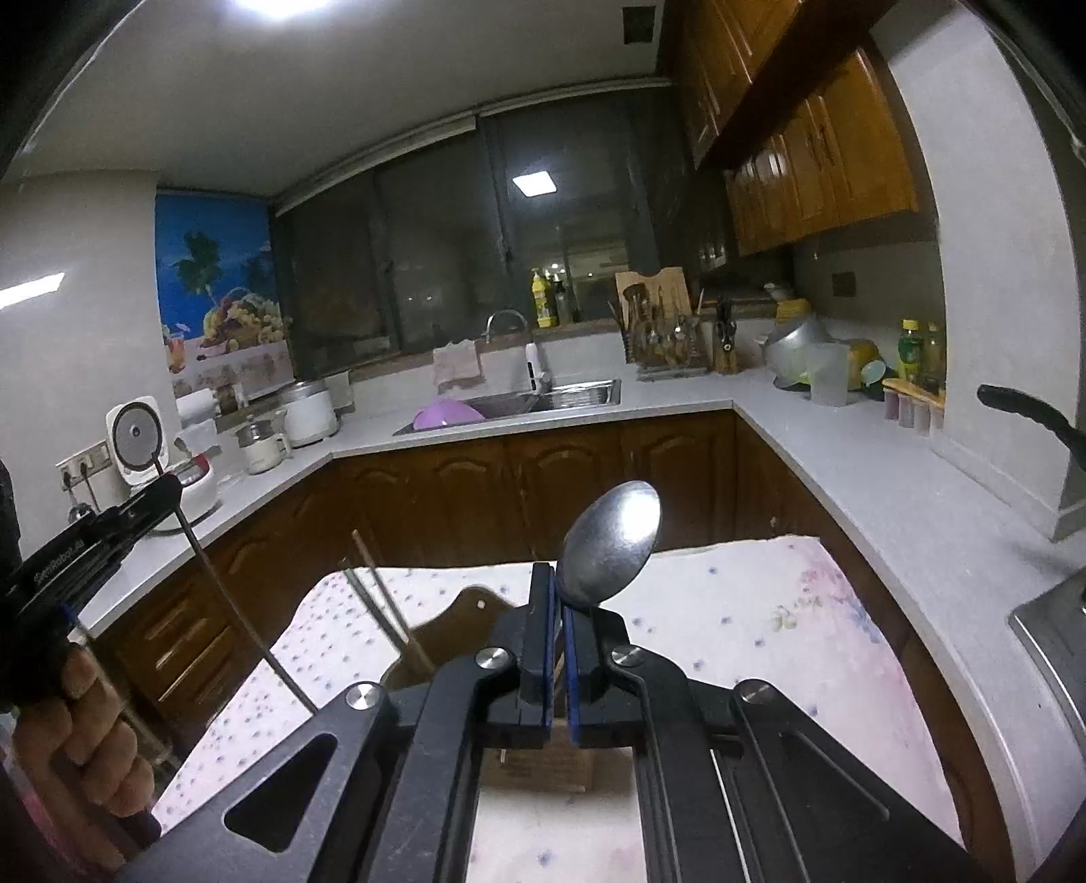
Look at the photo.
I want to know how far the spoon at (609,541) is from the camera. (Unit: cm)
Around 10.1 cm.
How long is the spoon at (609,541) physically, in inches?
Maybe 1.4 in.
